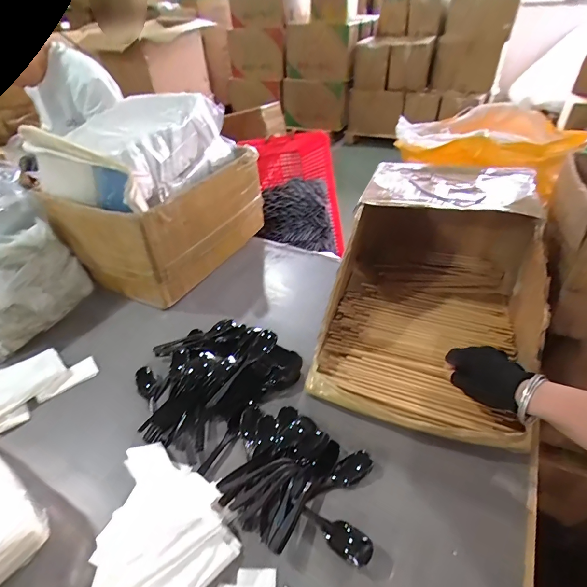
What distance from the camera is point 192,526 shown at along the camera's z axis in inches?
16.03

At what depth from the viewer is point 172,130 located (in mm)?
705

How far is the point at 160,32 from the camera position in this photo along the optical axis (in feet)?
5.48

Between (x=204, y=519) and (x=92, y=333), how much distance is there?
1.497 feet

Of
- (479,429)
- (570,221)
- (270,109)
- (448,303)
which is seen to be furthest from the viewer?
(270,109)

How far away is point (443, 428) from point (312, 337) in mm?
265

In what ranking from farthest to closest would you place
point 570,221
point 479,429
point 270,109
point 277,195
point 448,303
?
1. point 270,109
2. point 277,195
3. point 448,303
4. point 570,221
5. point 479,429

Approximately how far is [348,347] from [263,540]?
12.23 inches

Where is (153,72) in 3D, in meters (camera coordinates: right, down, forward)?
(-0.674, -1.068, 1.747)

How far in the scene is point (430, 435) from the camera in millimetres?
506

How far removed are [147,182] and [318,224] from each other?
109.3 cm

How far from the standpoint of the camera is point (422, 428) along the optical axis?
49.5 cm

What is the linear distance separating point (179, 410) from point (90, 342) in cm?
28.2

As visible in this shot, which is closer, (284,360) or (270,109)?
(284,360)

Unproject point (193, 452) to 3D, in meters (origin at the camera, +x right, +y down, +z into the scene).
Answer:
(-0.136, 0.216, 0.492)

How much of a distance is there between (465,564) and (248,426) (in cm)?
30.3

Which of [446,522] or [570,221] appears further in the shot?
[570,221]

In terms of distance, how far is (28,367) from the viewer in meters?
0.62

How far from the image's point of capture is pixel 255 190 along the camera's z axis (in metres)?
0.95

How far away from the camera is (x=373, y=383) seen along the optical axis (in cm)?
55.3

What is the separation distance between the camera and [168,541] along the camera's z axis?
39.3cm

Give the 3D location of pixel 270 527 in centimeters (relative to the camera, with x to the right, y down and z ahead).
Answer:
(-2.7, 27.2, 42.1)

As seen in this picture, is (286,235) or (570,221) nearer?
(570,221)
